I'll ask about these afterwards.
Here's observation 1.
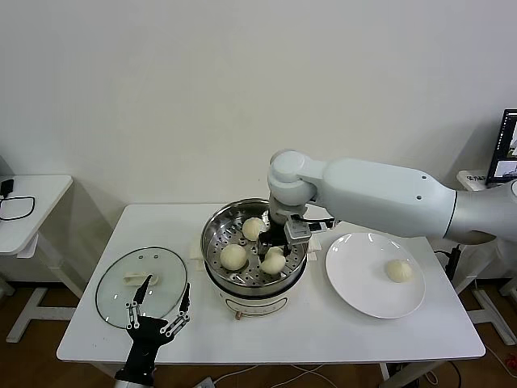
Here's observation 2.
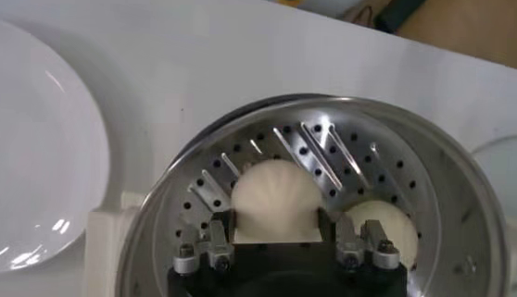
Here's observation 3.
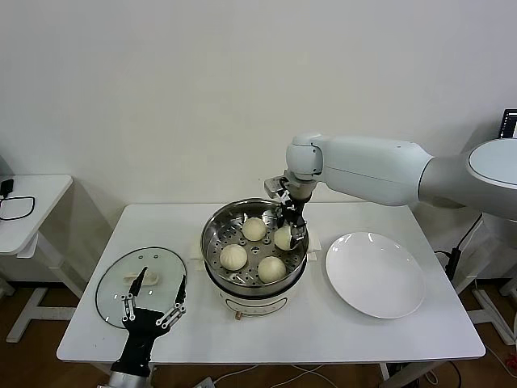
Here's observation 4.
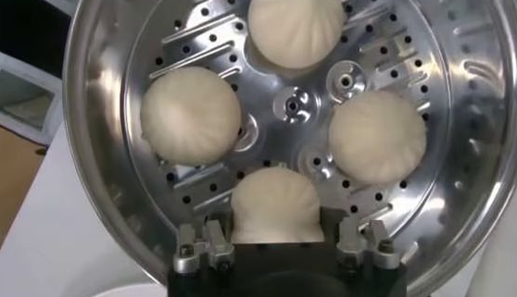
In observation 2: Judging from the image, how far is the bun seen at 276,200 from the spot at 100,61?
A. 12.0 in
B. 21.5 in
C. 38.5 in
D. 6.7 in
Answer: A
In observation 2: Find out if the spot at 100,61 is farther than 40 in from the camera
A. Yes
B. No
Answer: B
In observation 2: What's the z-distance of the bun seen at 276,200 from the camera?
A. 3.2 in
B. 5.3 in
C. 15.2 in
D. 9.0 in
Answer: D
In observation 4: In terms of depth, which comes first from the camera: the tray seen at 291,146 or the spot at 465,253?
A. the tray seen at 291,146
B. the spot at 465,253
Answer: B
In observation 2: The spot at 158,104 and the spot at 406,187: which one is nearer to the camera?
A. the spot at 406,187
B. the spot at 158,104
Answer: A
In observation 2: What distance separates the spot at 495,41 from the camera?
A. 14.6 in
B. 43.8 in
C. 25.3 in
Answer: B
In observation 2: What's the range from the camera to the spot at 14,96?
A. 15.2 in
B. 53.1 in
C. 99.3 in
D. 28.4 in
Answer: A
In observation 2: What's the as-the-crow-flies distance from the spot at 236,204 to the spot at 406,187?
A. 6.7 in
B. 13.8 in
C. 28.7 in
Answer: A
